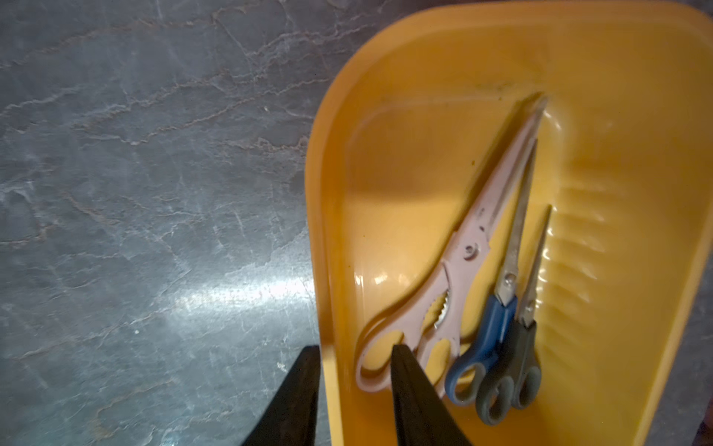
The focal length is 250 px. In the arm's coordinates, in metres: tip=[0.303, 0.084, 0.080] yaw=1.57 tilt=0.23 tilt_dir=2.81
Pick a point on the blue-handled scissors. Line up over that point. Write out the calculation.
Blue-handled scissors: pixel (479, 358)
Spot straight below the gripper: (345, 278)
Gap right in the image: about 0.093 m
Gap up in the image: about -0.058 m
Image right, in the arm's axes = (cos(yaw), sin(yaw)) = (cos(1.57), sin(1.57)) = (0.001, 1.000)
Image up, in the arm's axes = (-sin(yaw), cos(yaw)) = (-1.000, 0.001)
Move = gap right * image right + gap up * image up = 0.093 * (0.001, 1.000) + (-0.058) * (-1.000, 0.001) = (0.058, 0.093) m
New position = tip + move = (0.303, 0.084) + (0.058, 0.093) = (0.361, 0.177) m
Length of the move = sqrt(0.058^2 + 0.093^2) = 0.110 m
Lined up to begin with (within 0.02 m)? 0.110 >= 0.02, so no
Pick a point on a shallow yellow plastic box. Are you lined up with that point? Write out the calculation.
Shallow yellow plastic box: pixel (422, 98)
Spot straight below the gripper: (345, 278)
Gap right in the image: about 0.043 m
Gap up in the image: about 0.100 m
Image right, in the arm's axes = (cos(yaw), sin(yaw)) = (cos(1.57), sin(1.57)) = (0.001, 1.000)
Image up, in the arm's axes = (-sin(yaw), cos(yaw)) = (-1.000, 0.001)
Move = gap right * image right + gap up * image up = 0.043 * (0.001, 1.000) + 0.100 * (-1.000, 0.001) = (-0.100, 0.043) m
New position = tip + move = (0.303, 0.084) + (-0.100, 0.043) = (0.203, 0.127) m
Length of the move = sqrt((-0.100)^2 + 0.043^2) = 0.109 m
Lined up (within 0.02 m)? 0.109 >= 0.02, so no
